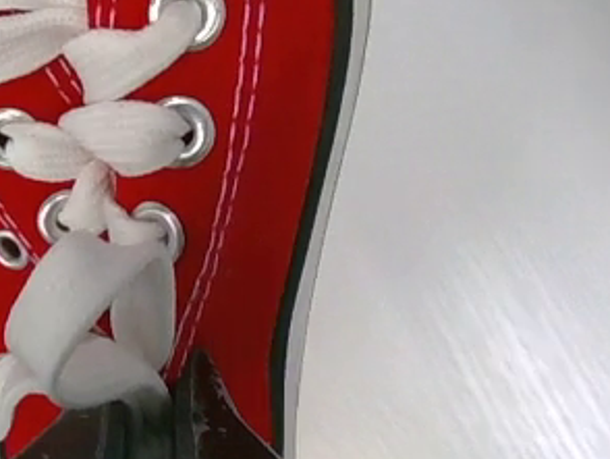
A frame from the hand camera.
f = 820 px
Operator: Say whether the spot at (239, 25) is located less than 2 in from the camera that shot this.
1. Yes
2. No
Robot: 2
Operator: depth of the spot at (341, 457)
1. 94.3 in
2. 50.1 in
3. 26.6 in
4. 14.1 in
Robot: 4
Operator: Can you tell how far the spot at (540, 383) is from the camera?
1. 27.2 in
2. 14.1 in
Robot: 2
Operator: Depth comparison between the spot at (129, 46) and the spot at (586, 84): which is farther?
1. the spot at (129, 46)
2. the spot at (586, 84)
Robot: 2
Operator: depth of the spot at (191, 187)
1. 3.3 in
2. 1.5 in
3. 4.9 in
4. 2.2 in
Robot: 3
